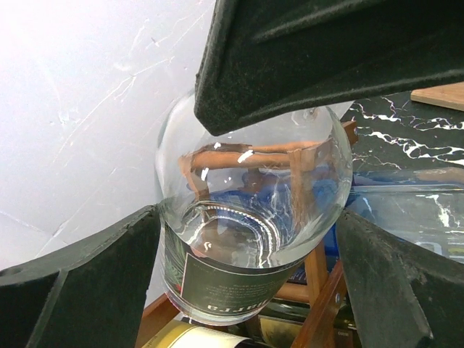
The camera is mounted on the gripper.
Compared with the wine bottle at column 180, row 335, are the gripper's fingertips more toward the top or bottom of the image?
top
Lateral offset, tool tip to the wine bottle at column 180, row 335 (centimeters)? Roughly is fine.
5 left
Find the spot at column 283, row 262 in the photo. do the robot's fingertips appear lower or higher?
higher
